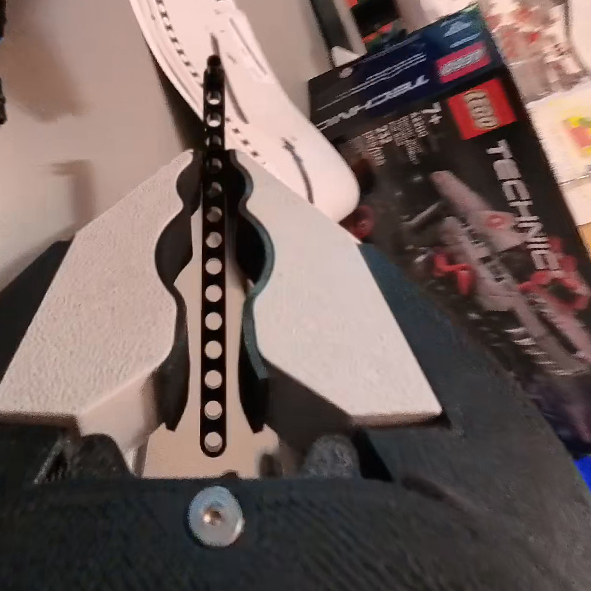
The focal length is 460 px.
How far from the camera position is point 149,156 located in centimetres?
19.1

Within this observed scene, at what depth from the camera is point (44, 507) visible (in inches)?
2.06

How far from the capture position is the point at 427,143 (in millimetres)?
319

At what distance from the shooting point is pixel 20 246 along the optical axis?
13.3 centimetres

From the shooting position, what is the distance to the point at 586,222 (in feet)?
1.415

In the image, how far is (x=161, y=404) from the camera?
76 mm

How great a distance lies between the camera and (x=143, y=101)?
0.194m

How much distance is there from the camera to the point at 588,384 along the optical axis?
0.357 metres

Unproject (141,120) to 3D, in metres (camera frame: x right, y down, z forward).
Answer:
(-0.072, -0.081, 0.192)

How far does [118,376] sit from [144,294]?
0.017m

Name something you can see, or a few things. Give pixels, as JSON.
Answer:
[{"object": "black beam", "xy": [213, 270]}]

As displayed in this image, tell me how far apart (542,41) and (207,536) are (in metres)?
0.484

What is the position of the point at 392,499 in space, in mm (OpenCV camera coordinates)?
(9, 21, 60)
